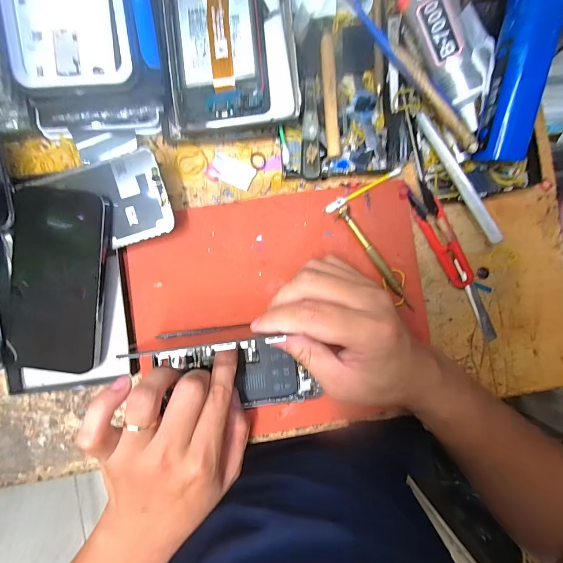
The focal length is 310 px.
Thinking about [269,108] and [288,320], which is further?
[269,108]

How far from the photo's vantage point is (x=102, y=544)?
22.0 centimetres

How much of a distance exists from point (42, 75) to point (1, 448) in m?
0.301

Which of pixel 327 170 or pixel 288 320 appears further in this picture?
pixel 327 170

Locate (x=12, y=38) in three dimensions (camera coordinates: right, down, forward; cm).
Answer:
(-19.0, -17.2, 22.1)

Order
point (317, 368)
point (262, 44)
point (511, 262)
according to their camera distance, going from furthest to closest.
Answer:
point (511, 262) → point (262, 44) → point (317, 368)

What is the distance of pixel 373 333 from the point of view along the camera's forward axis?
0.185m

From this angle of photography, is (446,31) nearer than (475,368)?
Yes

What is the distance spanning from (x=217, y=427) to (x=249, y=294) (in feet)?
0.354

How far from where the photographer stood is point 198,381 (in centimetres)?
21.8

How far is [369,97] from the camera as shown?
0.271 metres

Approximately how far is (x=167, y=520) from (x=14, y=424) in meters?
0.163

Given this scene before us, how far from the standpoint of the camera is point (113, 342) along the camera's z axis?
27.3 cm

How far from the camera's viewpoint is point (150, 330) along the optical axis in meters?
0.267

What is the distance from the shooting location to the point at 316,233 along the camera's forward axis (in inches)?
10.95

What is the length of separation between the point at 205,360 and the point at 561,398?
1.371ft

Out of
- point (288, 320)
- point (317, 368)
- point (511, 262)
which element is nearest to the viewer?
point (288, 320)

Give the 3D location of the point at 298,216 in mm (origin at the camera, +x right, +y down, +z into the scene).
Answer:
(15, -58, 277)

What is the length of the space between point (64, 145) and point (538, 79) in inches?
15.15

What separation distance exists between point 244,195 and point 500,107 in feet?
0.719

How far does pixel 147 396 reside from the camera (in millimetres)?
200

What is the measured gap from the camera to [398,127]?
0.277 m

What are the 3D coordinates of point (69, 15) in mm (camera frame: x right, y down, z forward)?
(-154, -193, 226)
